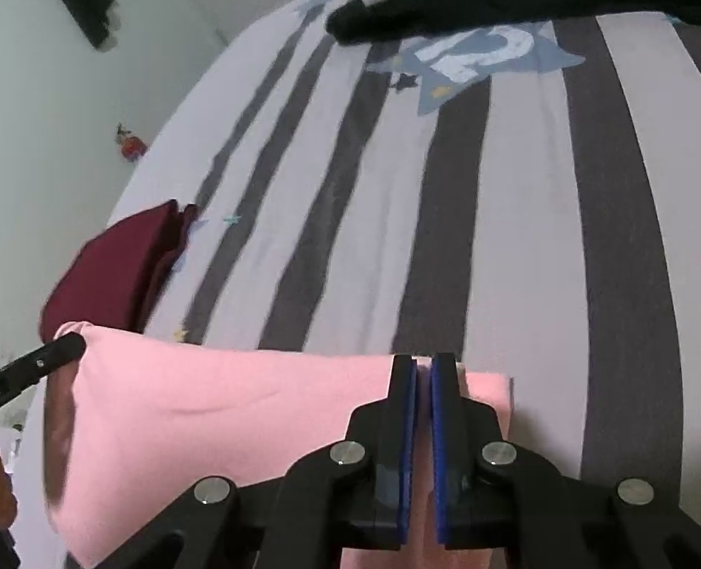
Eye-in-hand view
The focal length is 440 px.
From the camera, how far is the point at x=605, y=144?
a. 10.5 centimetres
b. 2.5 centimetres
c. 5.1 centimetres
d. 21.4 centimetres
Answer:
d. 21.4 centimetres
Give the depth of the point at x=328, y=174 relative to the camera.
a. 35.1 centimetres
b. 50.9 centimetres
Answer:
a. 35.1 centimetres
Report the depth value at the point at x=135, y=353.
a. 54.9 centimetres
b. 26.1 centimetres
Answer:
b. 26.1 centimetres
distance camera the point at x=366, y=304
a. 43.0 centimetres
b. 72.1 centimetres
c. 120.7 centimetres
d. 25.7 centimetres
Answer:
d. 25.7 centimetres
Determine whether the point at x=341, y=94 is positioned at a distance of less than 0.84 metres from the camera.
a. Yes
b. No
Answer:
a. Yes
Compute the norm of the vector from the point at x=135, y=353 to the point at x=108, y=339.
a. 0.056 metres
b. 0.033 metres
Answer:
b. 0.033 metres
